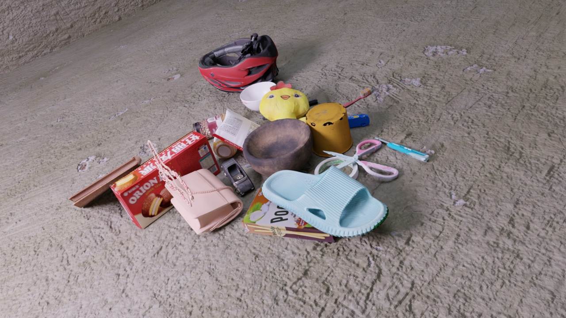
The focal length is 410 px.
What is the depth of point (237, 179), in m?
0.91
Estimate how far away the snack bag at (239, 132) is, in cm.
103.8
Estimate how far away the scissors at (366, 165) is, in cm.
88.0
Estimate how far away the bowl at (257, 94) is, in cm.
121.6
